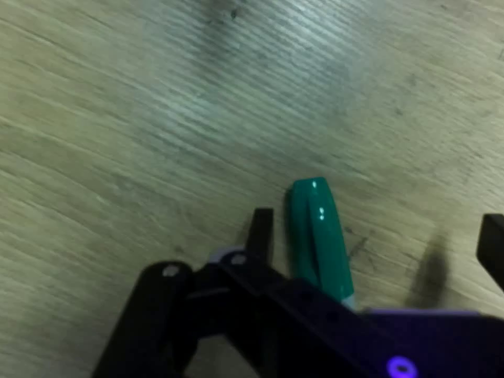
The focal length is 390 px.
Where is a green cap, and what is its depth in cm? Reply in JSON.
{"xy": [320, 236], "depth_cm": 16.2}
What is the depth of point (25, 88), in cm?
15.4
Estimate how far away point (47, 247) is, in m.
0.152
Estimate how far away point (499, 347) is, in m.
0.085
